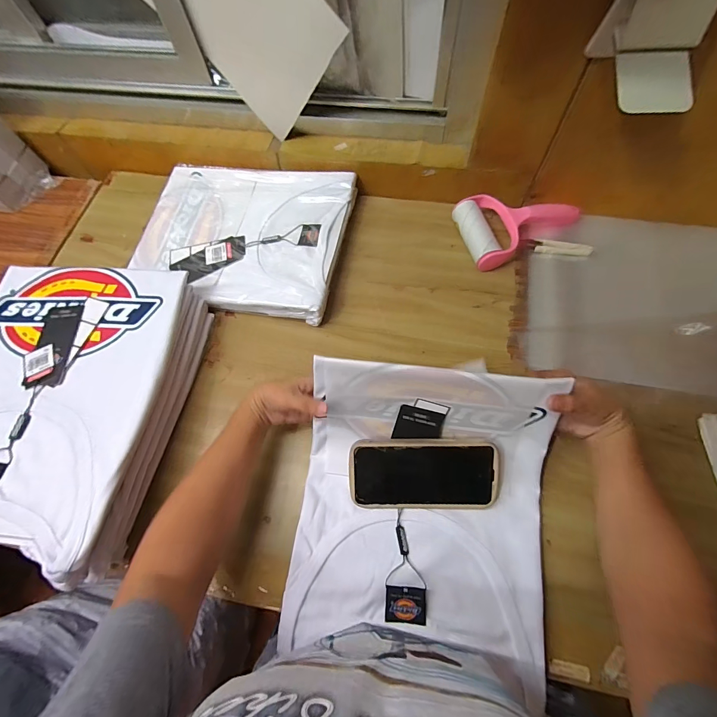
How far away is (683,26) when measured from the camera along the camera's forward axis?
31.1 cm

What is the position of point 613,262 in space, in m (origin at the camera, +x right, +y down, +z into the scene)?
(0.385, -0.145, 0.535)

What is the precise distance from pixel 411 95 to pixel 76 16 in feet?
1.874

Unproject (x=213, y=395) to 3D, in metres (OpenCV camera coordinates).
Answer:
(-0.197, 0.050, 0.480)

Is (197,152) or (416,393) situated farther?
(197,152)

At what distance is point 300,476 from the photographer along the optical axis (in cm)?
44.0

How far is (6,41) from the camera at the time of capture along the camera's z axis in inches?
22.17

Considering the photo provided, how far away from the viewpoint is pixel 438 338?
1.636 ft

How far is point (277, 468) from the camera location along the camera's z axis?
449mm

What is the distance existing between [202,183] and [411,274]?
39.3cm

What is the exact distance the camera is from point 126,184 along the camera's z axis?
67.4 centimetres

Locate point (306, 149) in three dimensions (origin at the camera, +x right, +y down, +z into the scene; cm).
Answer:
(-8.5, -34.6, 58.5)

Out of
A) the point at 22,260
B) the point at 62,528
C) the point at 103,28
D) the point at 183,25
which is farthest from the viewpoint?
the point at 22,260

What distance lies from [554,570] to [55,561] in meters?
0.486

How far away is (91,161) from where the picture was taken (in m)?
0.664

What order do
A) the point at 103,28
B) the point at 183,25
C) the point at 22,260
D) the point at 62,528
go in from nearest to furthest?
the point at 62,528
the point at 183,25
the point at 103,28
the point at 22,260

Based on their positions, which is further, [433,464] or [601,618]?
[433,464]

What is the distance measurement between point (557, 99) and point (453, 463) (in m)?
0.499

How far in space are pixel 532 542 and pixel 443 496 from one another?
163 mm

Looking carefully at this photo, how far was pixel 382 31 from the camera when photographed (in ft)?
1.489

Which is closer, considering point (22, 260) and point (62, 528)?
point (62, 528)

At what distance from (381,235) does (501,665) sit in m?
0.561

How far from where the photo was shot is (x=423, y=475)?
1.763 ft
